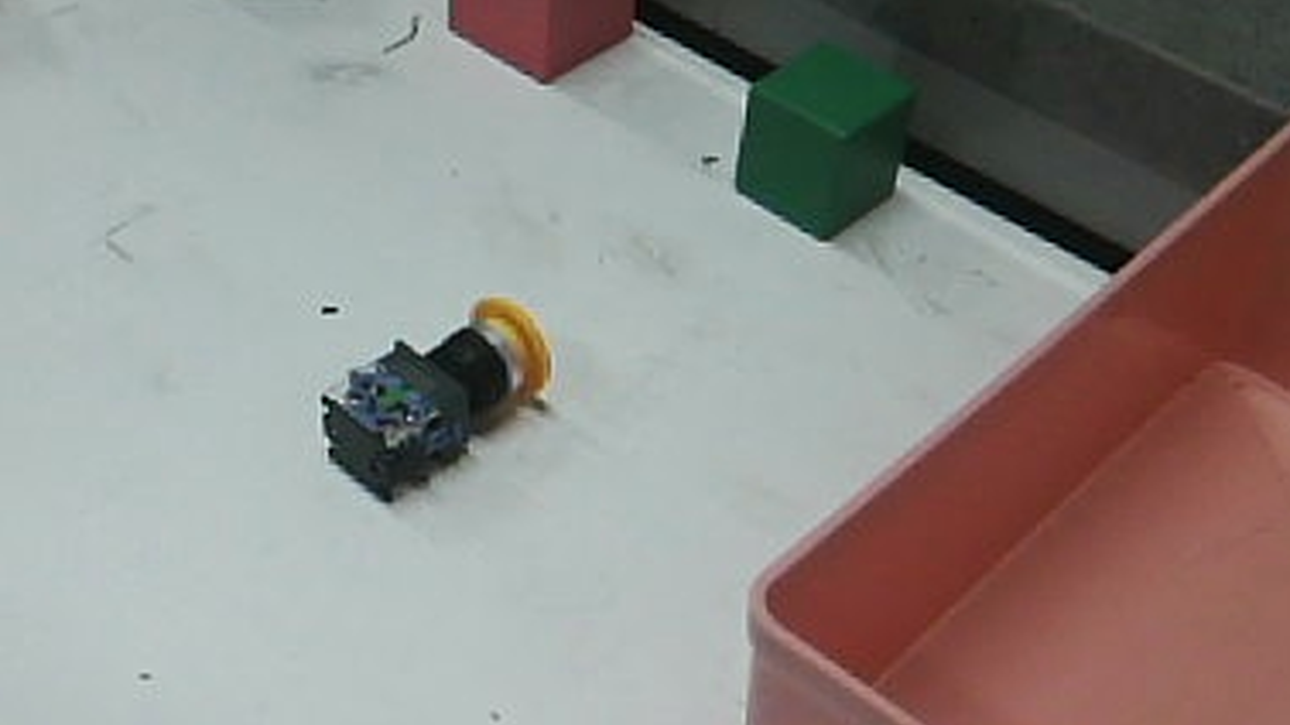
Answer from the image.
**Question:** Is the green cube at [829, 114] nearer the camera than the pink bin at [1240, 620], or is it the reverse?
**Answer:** pink bin

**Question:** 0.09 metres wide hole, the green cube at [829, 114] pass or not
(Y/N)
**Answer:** Y

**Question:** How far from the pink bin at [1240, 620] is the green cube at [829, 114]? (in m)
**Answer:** 0.244

